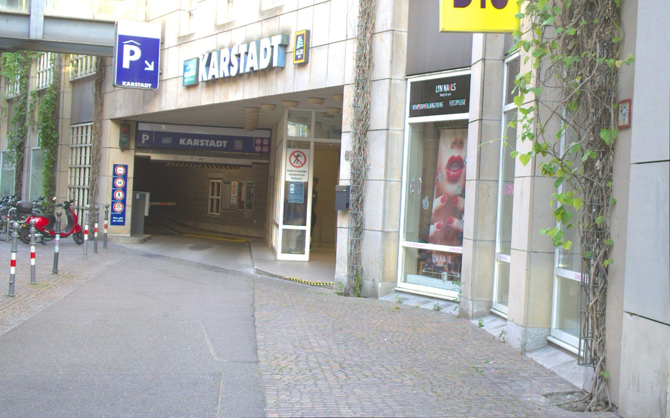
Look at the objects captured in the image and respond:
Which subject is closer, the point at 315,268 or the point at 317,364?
the point at 317,364

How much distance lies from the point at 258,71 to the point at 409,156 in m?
5.52

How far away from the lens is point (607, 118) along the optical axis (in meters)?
8.82

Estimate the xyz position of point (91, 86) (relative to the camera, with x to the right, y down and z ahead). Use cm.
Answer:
(-721, -352, 3573)

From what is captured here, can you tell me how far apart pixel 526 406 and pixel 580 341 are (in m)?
2.36

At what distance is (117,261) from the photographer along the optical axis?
24.8 meters

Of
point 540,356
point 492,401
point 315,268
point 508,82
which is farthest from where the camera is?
point 315,268

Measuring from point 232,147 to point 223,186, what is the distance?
7.19 metres

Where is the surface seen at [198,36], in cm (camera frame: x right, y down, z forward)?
(-292, -365, 2600)

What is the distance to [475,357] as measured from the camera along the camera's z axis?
11.6 meters

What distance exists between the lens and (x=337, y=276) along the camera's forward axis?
2093 cm

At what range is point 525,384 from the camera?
33.1 ft

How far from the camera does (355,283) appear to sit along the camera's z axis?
18.4 meters

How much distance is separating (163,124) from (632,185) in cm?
2426

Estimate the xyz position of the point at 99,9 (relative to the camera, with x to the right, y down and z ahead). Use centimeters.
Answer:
(-685, -570, 3512)

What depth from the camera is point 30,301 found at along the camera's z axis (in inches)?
652

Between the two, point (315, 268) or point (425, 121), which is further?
point (315, 268)

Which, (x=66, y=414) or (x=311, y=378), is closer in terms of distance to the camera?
(x=66, y=414)

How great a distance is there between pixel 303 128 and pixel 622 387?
16.3 metres

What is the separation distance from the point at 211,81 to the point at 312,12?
4.59 m

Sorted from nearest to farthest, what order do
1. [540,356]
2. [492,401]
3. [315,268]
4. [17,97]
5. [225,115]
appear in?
[492,401] < [540,356] < [315,268] < [225,115] < [17,97]

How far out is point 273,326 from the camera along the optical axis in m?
13.7

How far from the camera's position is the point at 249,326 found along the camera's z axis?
44.7 feet
